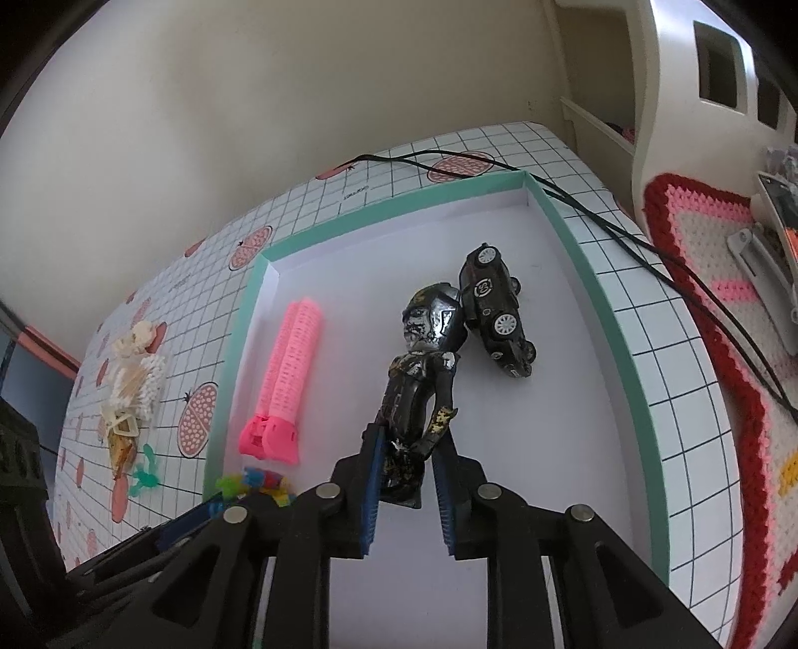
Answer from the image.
> Direction check: does moving the black toy car located at (497, 312) to the pink hair clip located at (287, 380) mean going left or right in the image?
left
> Is the black toy car located at (497, 312) narrow enough for the fingers, given they open to 60 mm?
yes
